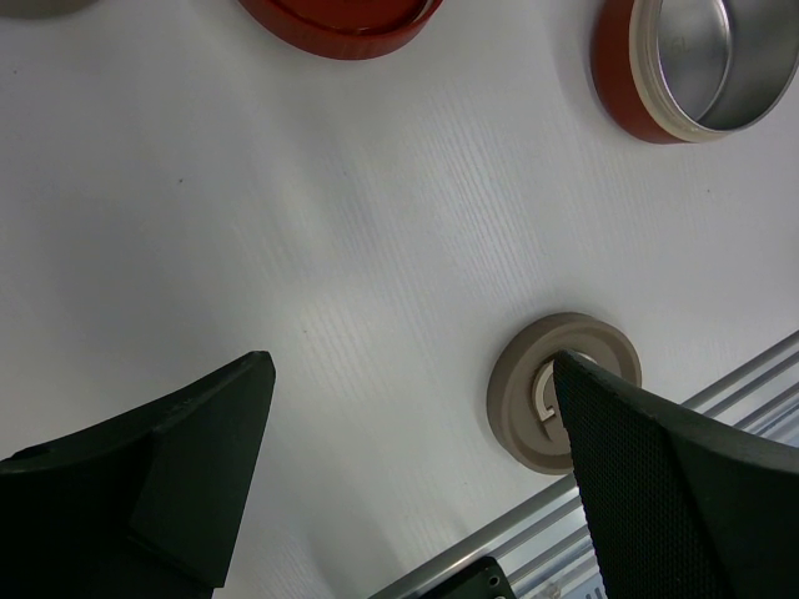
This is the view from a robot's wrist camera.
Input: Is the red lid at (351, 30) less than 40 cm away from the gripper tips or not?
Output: yes
